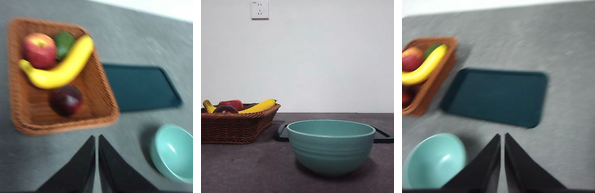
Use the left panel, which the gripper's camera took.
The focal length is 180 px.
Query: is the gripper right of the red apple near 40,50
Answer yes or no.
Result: Yes
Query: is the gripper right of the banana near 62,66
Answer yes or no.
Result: Yes
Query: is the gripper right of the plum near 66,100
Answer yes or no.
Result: Yes
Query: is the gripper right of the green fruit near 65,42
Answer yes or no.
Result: Yes
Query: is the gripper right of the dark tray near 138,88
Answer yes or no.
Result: No
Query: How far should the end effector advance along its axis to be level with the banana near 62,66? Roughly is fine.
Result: It's 29 cm.
